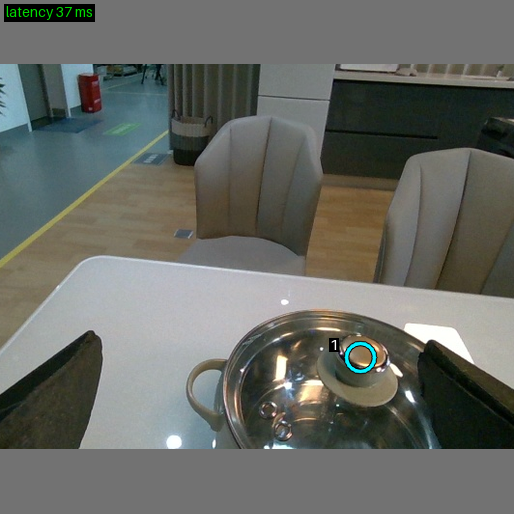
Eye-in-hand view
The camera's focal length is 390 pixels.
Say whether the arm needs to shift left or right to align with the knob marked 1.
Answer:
right
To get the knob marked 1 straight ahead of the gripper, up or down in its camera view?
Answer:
down
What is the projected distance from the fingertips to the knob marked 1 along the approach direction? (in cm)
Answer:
16.2 cm
